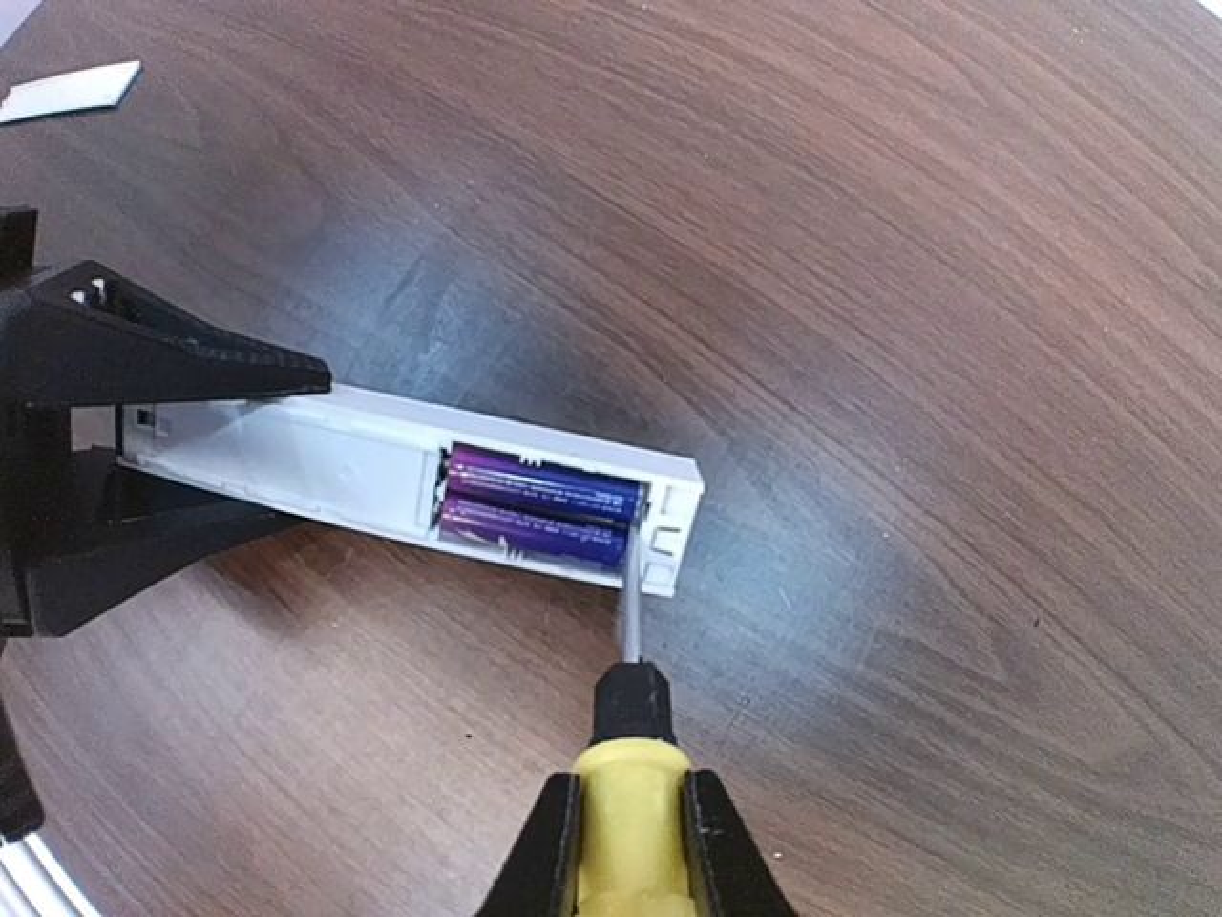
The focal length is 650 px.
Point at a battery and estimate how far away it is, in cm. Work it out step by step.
Location: (503, 478)
Edges: (447, 467), (639, 508)
Size in the image = √((639 - 447)² + (508 - 467)²) = 196 px
Actual size ≈ 4.3 cm
Depth = focal length · actual size / size in the image = 650 · 4.3 / 196 = 14.3 cm
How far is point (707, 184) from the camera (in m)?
0.192
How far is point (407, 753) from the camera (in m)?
0.162
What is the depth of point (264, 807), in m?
0.159
